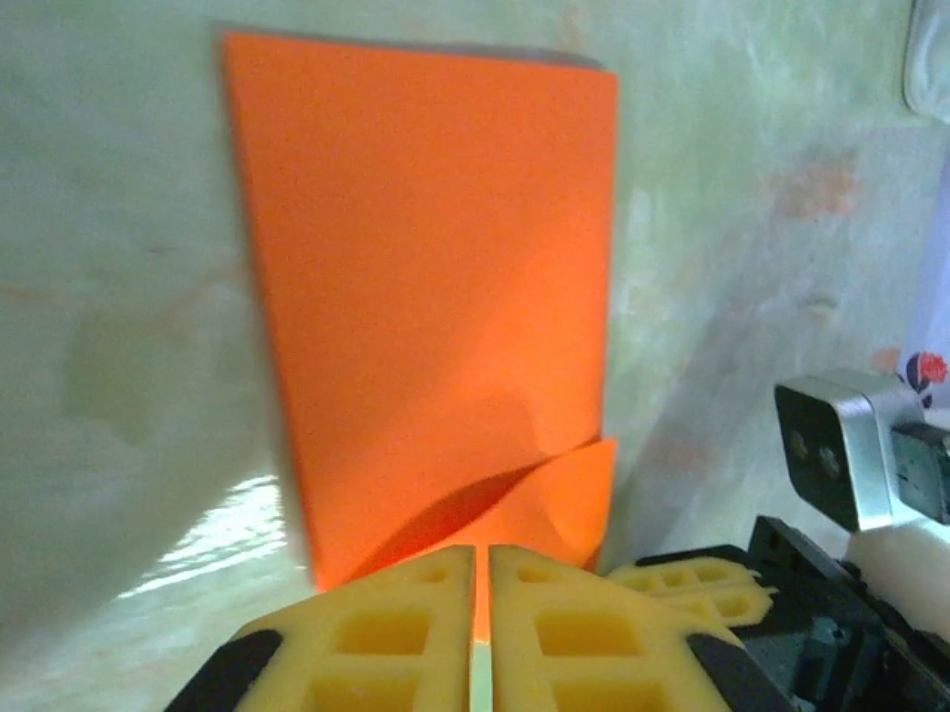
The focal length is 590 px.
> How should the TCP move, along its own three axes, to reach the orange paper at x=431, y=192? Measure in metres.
left: 0.011, then up: 0.044, then forward: 0.050
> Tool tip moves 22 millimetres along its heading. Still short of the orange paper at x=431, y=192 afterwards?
yes
